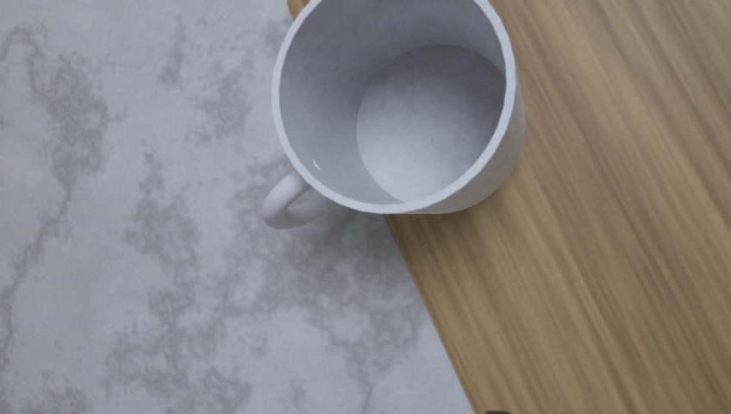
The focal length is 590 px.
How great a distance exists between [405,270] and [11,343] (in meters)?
0.27

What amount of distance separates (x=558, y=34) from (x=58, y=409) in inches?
14.42

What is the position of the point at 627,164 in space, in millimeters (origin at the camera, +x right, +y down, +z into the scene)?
(122, -20, 276)

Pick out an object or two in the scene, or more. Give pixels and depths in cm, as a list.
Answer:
- mug (394, 108): 30.5 cm

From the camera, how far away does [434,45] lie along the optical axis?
0.982 feet

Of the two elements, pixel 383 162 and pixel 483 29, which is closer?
pixel 483 29

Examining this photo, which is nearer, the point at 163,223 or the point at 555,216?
the point at 555,216

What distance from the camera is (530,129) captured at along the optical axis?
289 millimetres

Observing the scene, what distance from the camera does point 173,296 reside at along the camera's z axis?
0.35m

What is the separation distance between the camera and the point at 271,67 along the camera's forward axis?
1.087 ft

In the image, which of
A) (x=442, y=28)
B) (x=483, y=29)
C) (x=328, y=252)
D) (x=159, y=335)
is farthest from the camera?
(x=159, y=335)

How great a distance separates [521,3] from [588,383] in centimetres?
18.7

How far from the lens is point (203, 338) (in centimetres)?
34.2

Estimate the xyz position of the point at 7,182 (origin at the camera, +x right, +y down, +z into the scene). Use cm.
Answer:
(-23.5, -1.6, 38.6)

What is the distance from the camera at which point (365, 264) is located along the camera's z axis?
31.4 centimetres

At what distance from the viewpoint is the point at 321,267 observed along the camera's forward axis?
12.64 inches

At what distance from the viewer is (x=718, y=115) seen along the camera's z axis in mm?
265

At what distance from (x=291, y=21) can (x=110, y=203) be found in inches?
6.18
